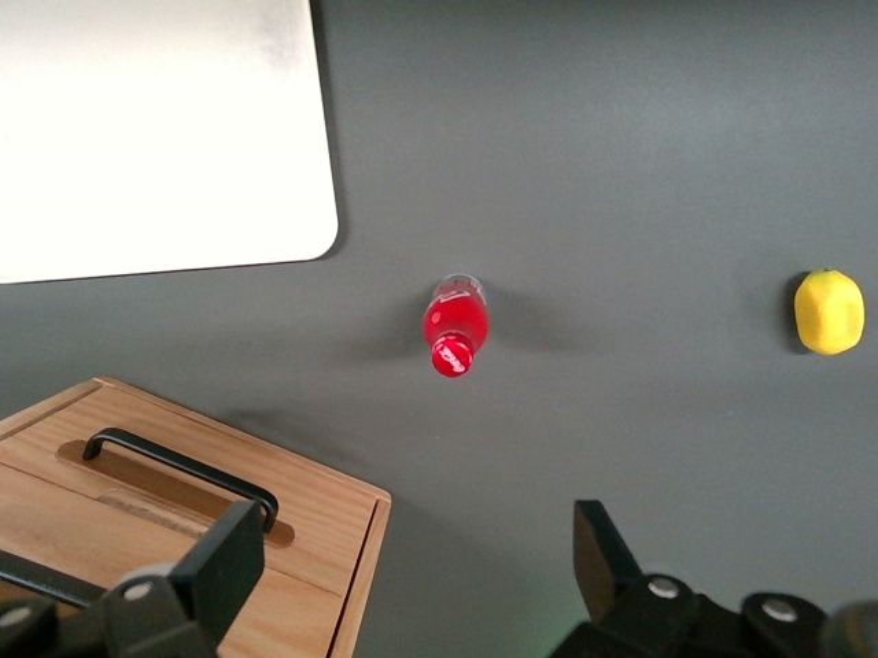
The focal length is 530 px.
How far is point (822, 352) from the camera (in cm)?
49.5
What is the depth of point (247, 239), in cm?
51.0
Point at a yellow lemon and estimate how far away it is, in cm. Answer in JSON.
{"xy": [830, 309], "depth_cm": 47.2}
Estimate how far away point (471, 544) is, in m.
0.600
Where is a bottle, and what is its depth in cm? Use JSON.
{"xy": [456, 318], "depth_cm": 38.9}
